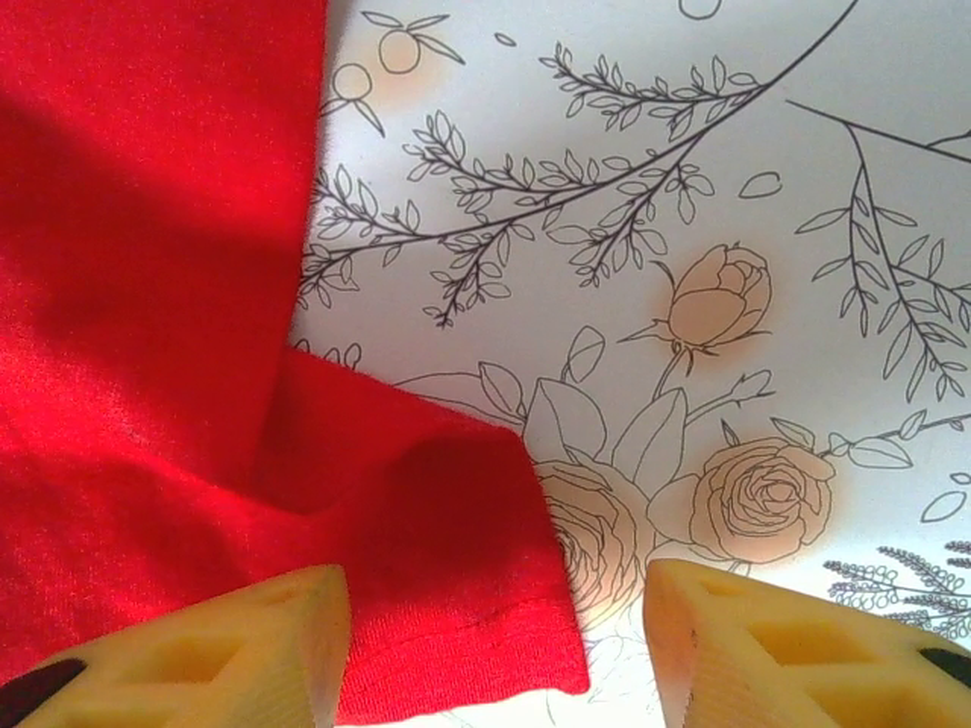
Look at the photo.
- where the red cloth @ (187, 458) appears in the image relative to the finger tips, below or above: above
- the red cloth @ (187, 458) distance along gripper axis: 1.7 centimeters
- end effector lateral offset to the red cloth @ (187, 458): left: 5.4 centimeters
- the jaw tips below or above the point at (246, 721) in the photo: above
